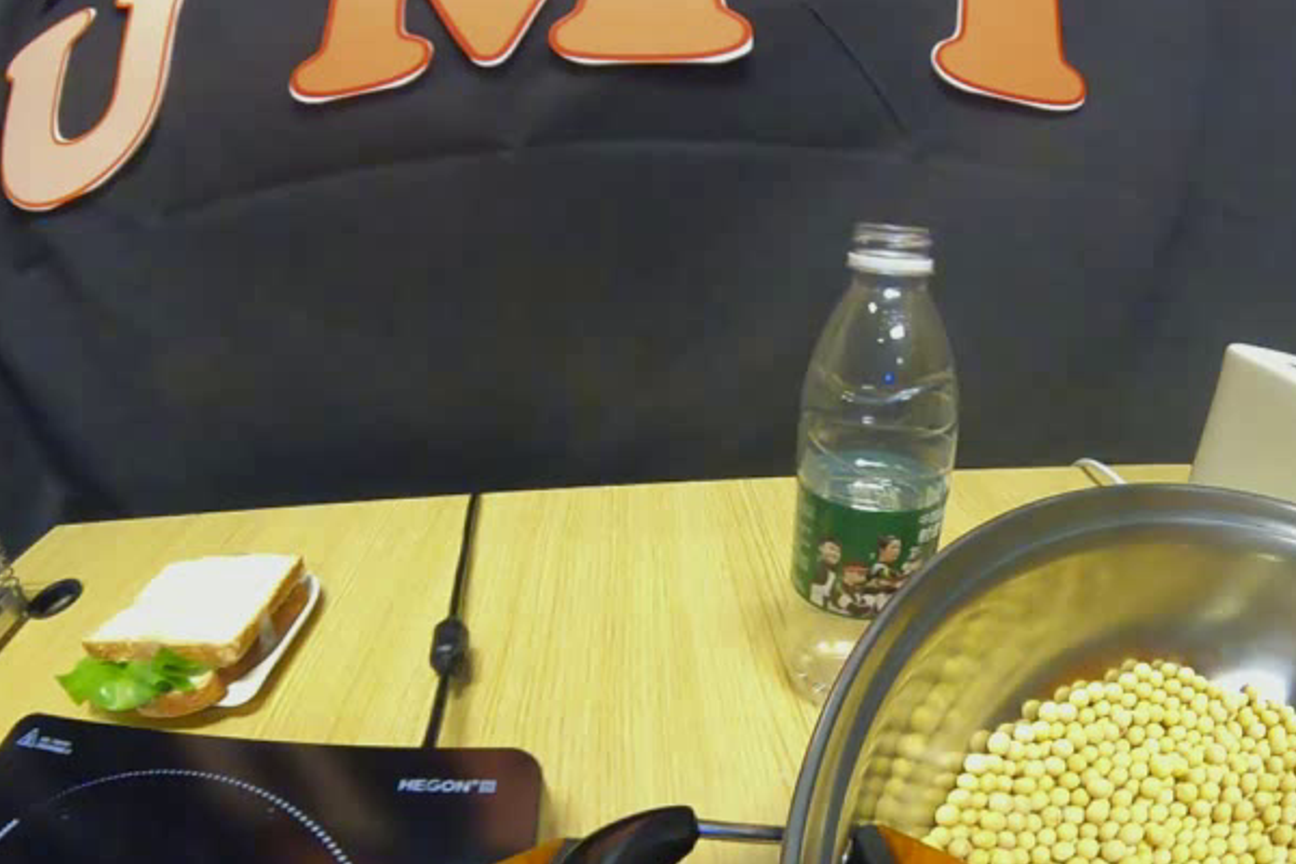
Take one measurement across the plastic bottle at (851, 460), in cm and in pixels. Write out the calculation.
True size: about 5.9 cm
Endpoints: (797, 456), (952, 468)
Size in the image = sqrt((952 - 797)^2 + (468 - 456)^2) = 155 px
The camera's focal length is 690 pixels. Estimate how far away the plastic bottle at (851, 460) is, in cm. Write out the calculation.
Distance = focal length * true size / size in the image = 690 * 5.9 / 155 = 26.3 cm
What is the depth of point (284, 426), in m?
0.553
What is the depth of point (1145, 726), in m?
0.183
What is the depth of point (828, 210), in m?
0.508
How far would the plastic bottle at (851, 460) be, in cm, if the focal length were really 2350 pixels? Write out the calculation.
Distance = focal length * true size / size in the image = 2350 * 5.9 / 155 = 89.5 cm
